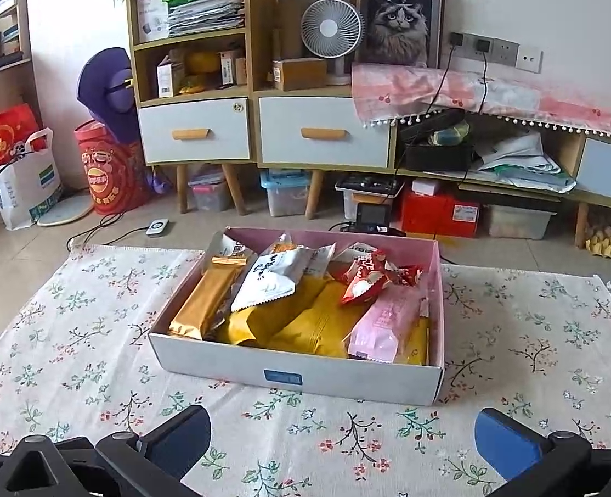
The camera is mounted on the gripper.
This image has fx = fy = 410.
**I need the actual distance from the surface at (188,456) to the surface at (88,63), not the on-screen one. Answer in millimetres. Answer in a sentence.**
In the real scene, the surface at (188,456) and the surface at (88,63) are separated by 1423 mm, point to point.

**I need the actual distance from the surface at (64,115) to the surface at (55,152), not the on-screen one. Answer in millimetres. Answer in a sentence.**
In the real scene, the surface at (64,115) and the surface at (55,152) are separated by 185 mm, point to point.

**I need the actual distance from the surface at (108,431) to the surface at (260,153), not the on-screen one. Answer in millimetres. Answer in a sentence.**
In the real scene, the surface at (108,431) and the surface at (260,153) are separated by 979 mm, point to point.

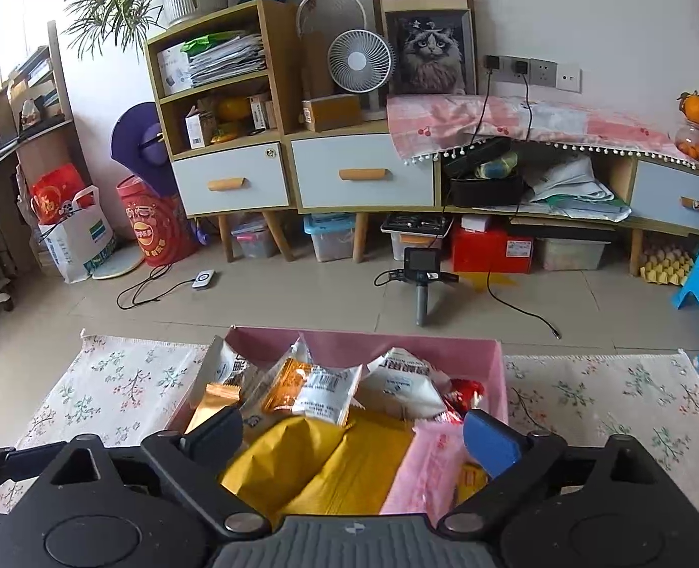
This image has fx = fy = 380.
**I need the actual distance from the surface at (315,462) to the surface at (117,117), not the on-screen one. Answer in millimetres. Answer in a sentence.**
In the real scene, the surface at (315,462) and the surface at (117,117) are separated by 1622 mm, point to point.

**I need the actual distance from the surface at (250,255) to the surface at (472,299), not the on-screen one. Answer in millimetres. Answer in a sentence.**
In the real scene, the surface at (250,255) and the surface at (472,299) are separated by 731 mm, point to point.

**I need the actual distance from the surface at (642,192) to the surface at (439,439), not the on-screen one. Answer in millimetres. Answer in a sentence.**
In the real scene, the surface at (642,192) and the surface at (439,439) are separated by 981 mm, point to point.

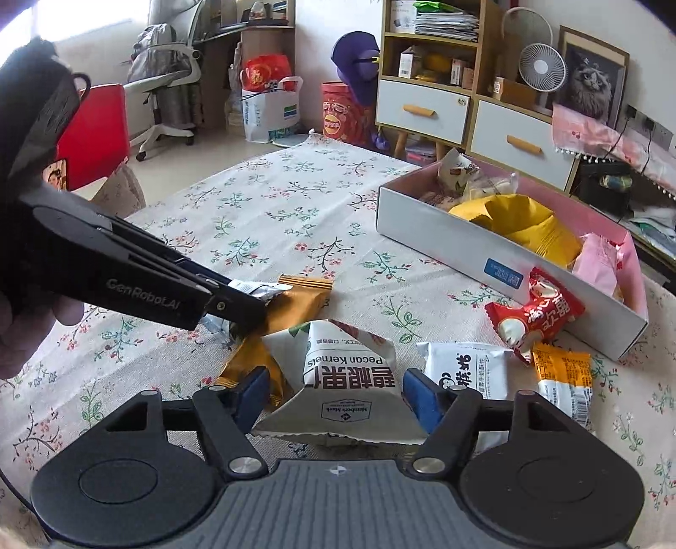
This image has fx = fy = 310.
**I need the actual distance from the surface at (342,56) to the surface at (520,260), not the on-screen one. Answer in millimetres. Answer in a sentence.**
In the real scene, the surface at (342,56) and the surface at (520,260) are separated by 1261 mm, point to point.

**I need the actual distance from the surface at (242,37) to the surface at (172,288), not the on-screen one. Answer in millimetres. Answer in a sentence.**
In the real scene, the surface at (242,37) and the surface at (172,288) are separated by 1893 mm, point to point.

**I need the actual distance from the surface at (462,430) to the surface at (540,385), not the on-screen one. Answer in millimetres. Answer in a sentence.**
In the real scene, the surface at (462,430) and the surface at (540,385) are separated by 130 mm, point to point.

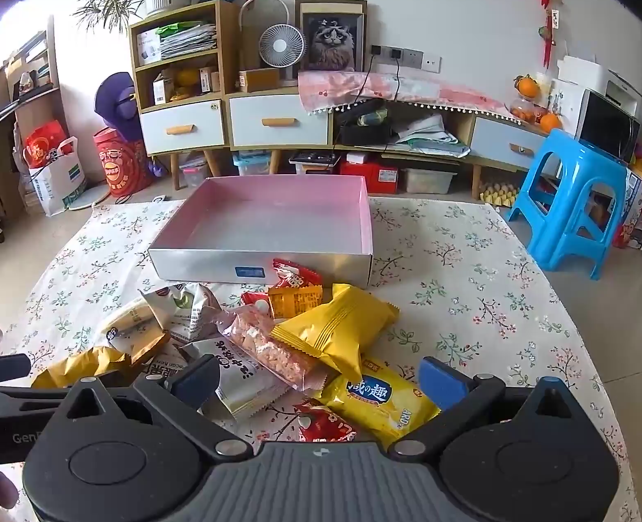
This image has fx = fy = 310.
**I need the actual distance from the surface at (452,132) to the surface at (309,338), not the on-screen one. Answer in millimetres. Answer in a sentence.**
In the real scene, the surface at (452,132) and the surface at (309,338) are separated by 1212 mm, point to point.

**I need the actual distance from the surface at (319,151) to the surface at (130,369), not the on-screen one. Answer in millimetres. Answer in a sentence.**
In the real scene, the surface at (319,151) and the surface at (130,369) are separated by 1105 mm, point to point.

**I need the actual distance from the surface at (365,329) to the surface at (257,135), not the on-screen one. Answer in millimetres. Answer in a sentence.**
In the real scene, the surface at (365,329) and the surface at (257,135) are separated by 1035 mm, point to point.

